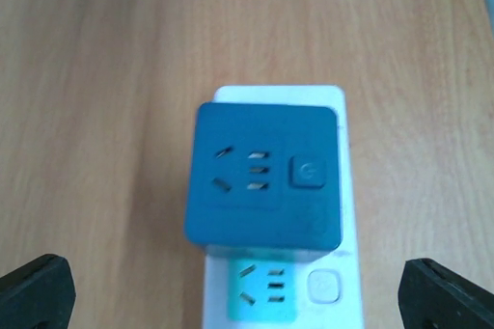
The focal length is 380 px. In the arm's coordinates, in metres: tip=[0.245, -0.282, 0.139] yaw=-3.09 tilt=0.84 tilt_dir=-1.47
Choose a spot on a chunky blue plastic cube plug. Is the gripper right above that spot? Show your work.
Chunky blue plastic cube plug: pixel (263, 193)
Going straight down, the gripper lands at: (248, 288)
Gap right in the image ~ 0.008 m
Gap up in the image ~ 0.034 m
Image right, in the arm's axes = (cos(yaw), sin(yaw)) = (cos(-3.09), sin(-3.09)) = (-0.999, -0.052)
Image up, in the arm's axes = (-sin(yaw), cos(yaw)) = (0.052, -0.999)
Move = gap right * image right + gap up * image up = 0.008 * (-0.999, -0.052) + 0.034 * (0.052, -0.999) = (-0.006, -0.034) m
Target = tip + move = (0.245, -0.282) + (-0.006, -0.034) = (0.239, -0.316) m
Length of the move = sqrt((-0.006)**2 + (-0.034)**2) = 0.035 m
Lined up (within 0.02 m)? 0.035 >= 0.02, so no
